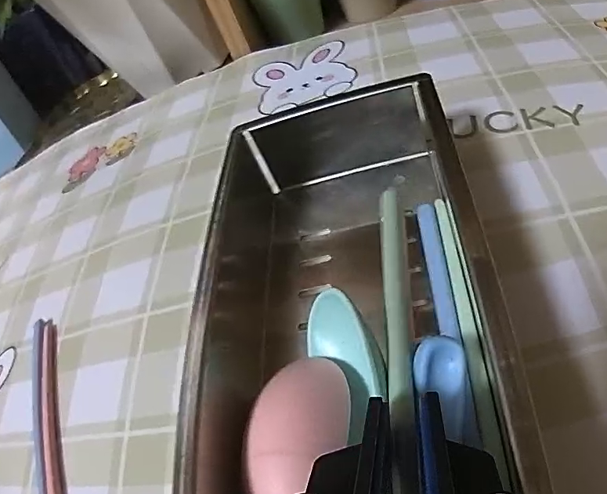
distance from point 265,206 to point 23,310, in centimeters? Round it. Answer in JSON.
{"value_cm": 19}
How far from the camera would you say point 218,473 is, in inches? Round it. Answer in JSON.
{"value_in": 5}
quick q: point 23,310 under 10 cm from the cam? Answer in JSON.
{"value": false}
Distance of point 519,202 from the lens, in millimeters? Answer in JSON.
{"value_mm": 188}
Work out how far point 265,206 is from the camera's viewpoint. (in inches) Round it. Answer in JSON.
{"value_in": 9}
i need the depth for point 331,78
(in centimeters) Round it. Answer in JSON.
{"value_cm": 32}
